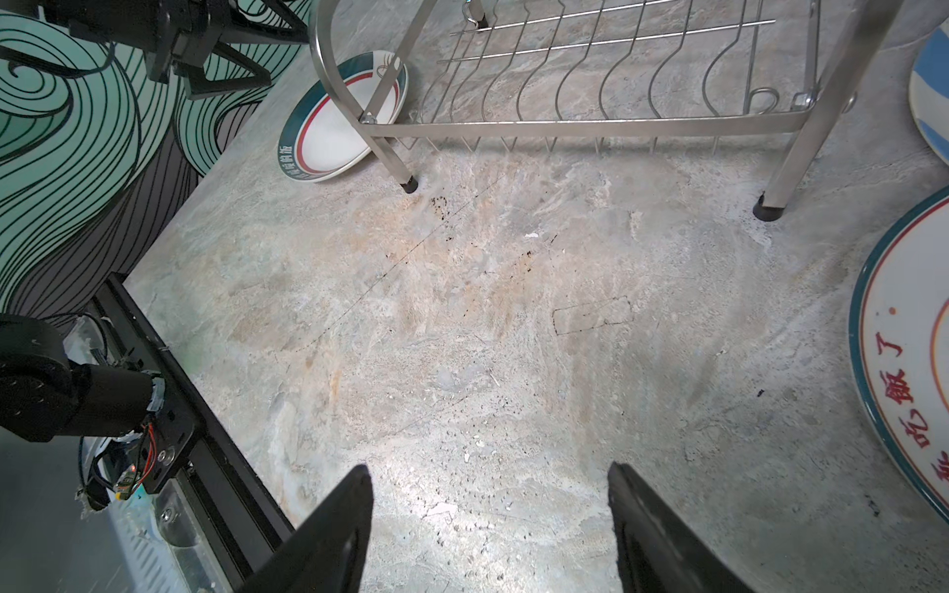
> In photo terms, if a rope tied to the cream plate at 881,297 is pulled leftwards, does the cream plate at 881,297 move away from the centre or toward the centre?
Toward the centre
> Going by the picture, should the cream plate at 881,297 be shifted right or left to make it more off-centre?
Right
